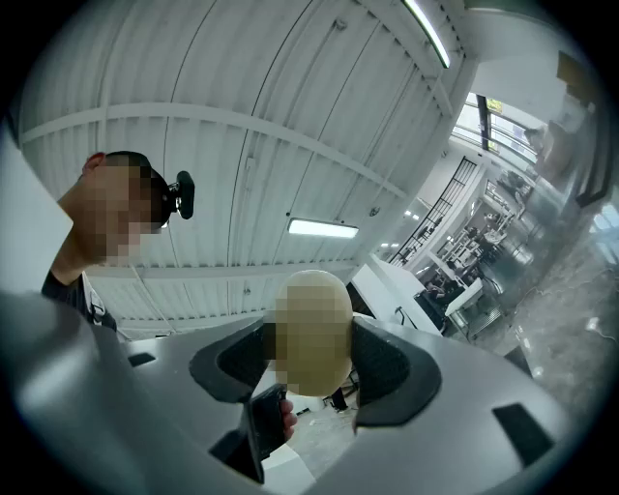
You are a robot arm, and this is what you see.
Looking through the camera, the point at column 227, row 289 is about 2.33 m away.
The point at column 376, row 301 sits 3.31 m from the camera.
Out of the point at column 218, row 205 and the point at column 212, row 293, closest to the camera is the point at column 218, row 205.
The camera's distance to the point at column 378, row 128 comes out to 1.49 m.
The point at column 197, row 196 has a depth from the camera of 1.22 m.
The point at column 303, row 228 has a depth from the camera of 1.73 m.
